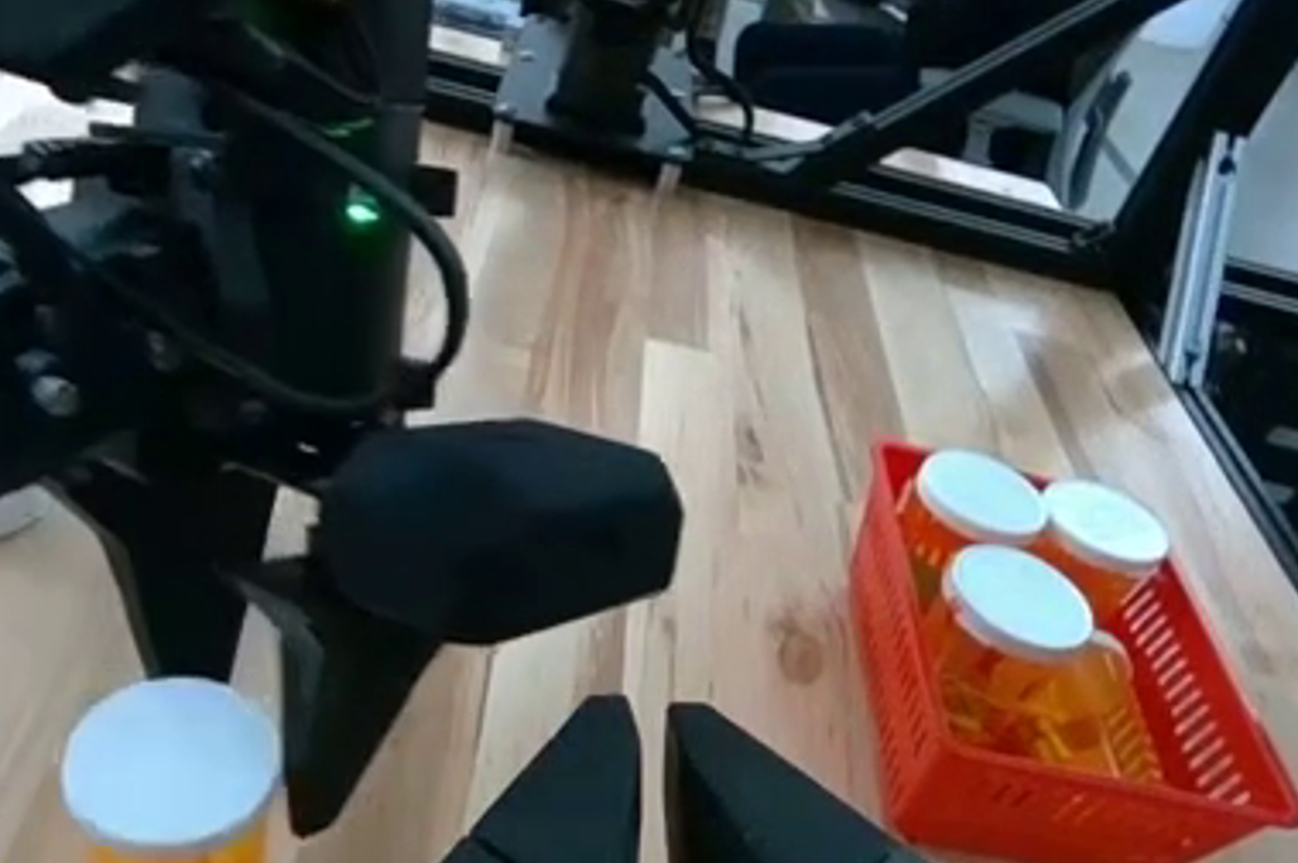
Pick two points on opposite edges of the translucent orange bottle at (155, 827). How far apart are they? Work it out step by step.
Actual size ~ 3.5 cm
Opposite edges: (80, 827), (261, 827)
Size in the image = 261 - 80 = 181 px
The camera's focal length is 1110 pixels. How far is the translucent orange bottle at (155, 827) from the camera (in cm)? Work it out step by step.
Distance = focal length * actual size / size in the image = 1110 * 3.5 / 181 = 21.5 cm
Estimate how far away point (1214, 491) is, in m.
0.558
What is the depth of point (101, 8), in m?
0.143
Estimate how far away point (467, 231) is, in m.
0.596
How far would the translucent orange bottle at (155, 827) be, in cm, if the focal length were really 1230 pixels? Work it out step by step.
Distance = focal length * actual size / size in the image = 1230 * 3.5 / 181 = 23.8 cm
